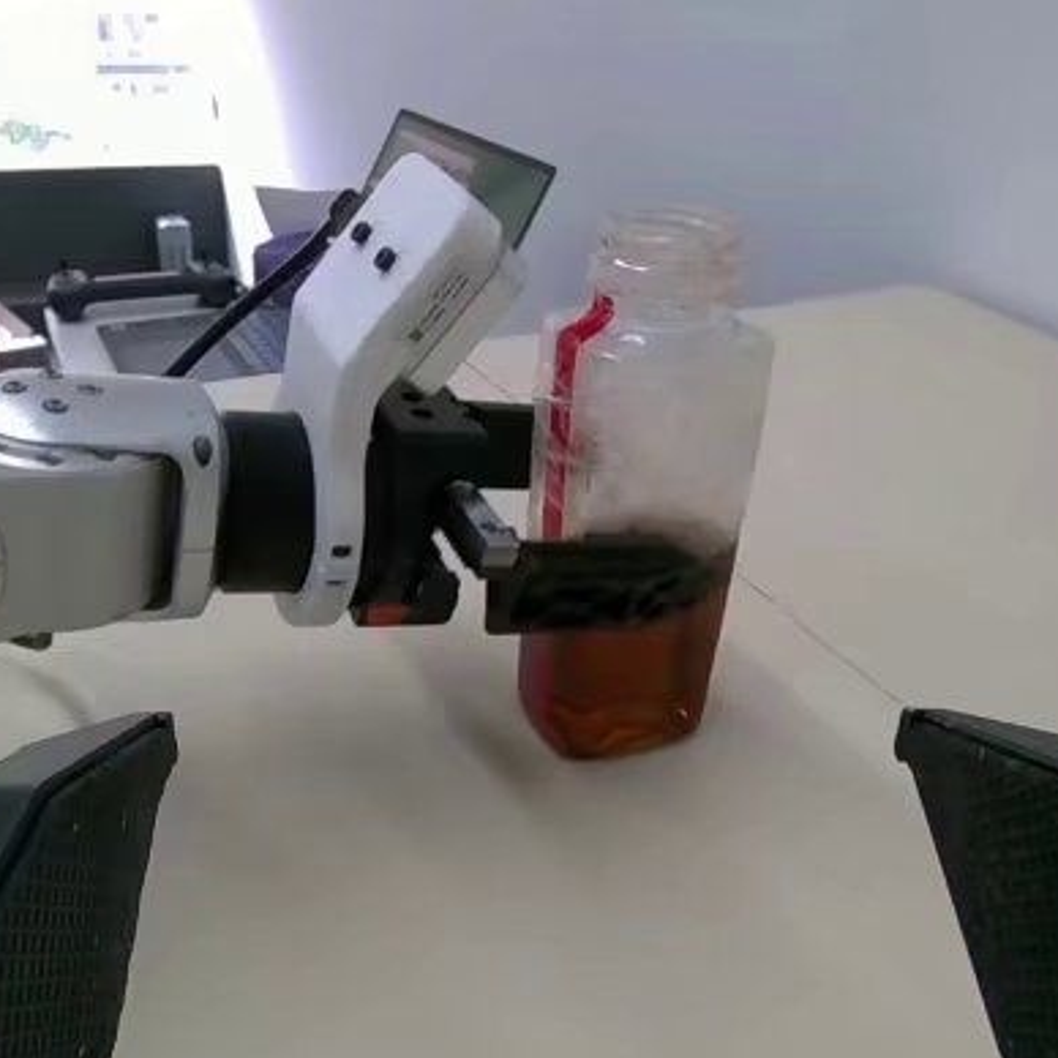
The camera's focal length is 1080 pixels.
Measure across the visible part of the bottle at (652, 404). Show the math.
Actual span ~ 15.7 cm
Opposite edges: (629, 755), (665, 211)
Apparent span = sqrt((665 - 629)**2 + (755 - 211)**2) = 545 px
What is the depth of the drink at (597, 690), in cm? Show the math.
Actual span ~ 6.2 cm
Opposite edges: (532, 719), (717, 640)
Apparent span = sqrt((717 - 532)**2 + (719 - 640)**2) = 201 px
Depth = focal length * actual span / apparent span = 1080 * 6.2 / 201 = 33.3 cm
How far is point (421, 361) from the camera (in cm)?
25.7
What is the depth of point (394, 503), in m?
0.274
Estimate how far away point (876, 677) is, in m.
0.374
